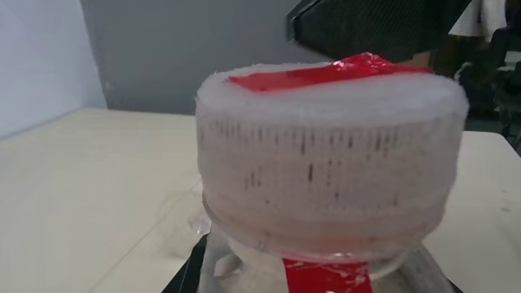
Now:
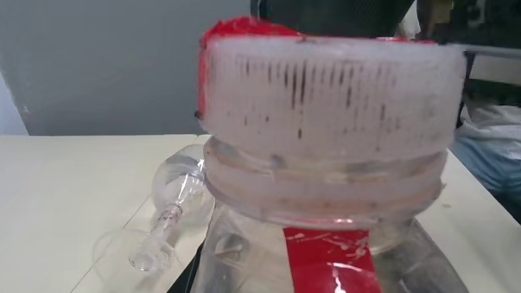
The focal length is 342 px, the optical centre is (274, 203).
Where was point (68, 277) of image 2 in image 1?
[134, 231]
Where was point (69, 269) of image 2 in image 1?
[135, 224]
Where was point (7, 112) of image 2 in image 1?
[92, 87]
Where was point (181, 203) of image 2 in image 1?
hidden
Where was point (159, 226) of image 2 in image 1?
hidden
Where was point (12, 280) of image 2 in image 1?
[87, 228]
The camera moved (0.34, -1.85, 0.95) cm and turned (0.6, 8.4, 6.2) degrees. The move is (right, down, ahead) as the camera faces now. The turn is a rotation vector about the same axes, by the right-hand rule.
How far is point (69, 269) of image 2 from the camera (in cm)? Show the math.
In image 1: (135, 224)
Lens distortion: small
Corrected for the turn = (135, 224) rotated by (-0.6, -8.4, -6.2) degrees = (76, 248)
Disparity in y = 248 − 269 = -21 px
Pixels from centre = 248 − 203 = 45 px
Depth = (focal length × move down − pixels from centre × move ahead) ÷ disparity = (342 × (-1.85) − 45 × 0.95) ÷ (-21) = (-632.7 − 42.75) ÷ (-21) = -675.45 ÷ (-21) = 32.2 cm
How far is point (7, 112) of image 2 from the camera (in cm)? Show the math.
In image 1: (92, 87)
Lens distortion: too large to triangulate
Estimated depth ≈ 70.0 cm
